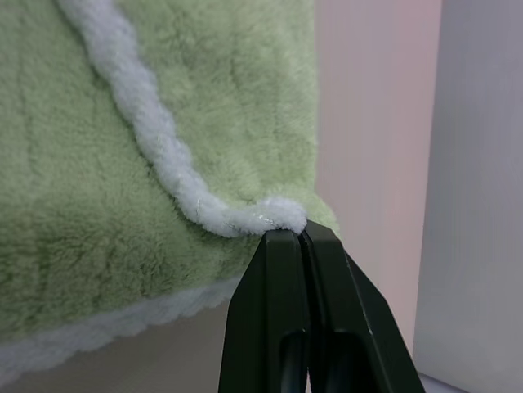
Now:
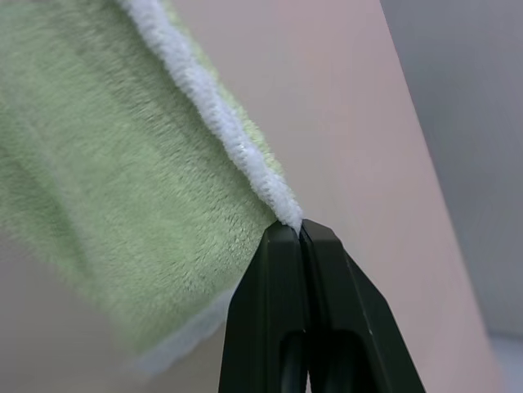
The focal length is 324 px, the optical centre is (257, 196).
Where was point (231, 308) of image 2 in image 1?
on the gripper
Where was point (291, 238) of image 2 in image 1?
on the gripper
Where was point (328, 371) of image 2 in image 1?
on the gripper
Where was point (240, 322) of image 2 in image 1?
on the gripper
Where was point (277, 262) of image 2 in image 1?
on the gripper
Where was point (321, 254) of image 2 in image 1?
on the gripper
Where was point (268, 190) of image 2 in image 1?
moved
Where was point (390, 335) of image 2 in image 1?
on the gripper
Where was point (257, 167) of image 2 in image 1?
moved
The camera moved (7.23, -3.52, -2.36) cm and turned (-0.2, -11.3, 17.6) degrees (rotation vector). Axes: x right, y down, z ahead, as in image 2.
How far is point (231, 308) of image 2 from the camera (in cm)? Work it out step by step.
In image 1: it moves with the camera, so can't triangulate
Depth ≈ 6.7 cm
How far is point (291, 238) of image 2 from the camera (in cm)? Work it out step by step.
In image 1: it moves with the camera, so can't triangulate
Depth ≈ 8.0 cm
